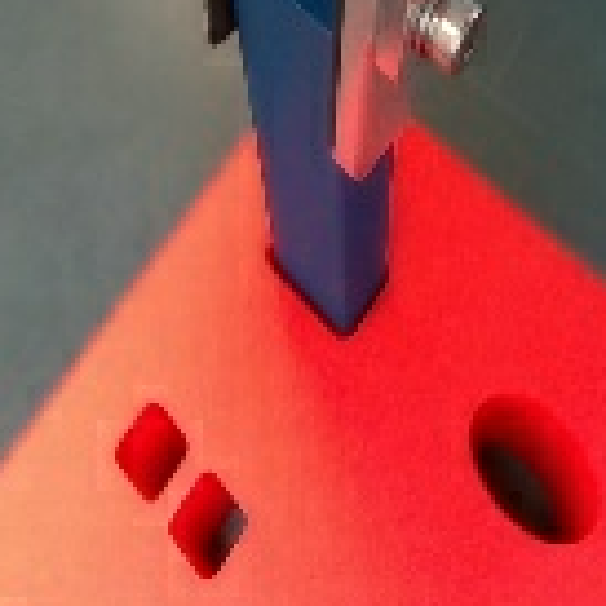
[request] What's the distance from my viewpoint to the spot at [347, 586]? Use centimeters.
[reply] Roughly 19.9 centimeters
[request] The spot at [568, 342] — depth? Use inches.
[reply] Roughly 8.4 inches
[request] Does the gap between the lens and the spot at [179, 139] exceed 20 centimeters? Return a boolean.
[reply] True
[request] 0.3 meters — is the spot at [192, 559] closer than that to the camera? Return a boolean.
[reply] True
